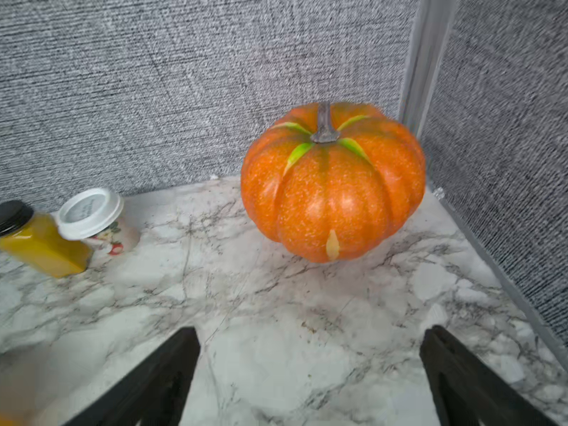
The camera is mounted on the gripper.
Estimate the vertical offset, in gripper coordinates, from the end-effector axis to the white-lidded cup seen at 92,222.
5.8cm down
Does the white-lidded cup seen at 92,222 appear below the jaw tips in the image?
No
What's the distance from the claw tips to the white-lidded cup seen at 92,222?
~33.8cm
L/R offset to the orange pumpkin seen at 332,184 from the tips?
1.8cm right
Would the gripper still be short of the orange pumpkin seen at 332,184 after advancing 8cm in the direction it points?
Yes
